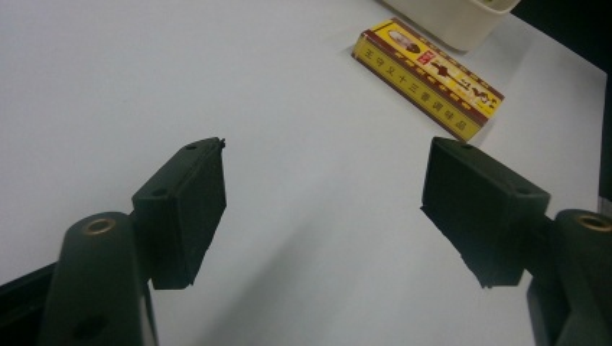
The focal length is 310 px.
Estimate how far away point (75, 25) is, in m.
0.196
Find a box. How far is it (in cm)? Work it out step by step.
Pixel: (445, 90)
Edge pixels: (366, 30), (486, 121)
Size in pixels = sqrt((486 - 366)^2 + (121 - 30)^2) = 151 px
Real size: about 11.7 cm
Depth = focal length * real size / size in pixels = 310 * 11.7 / 151 = 24.0 cm
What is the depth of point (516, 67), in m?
0.364
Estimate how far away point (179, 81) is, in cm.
19.6
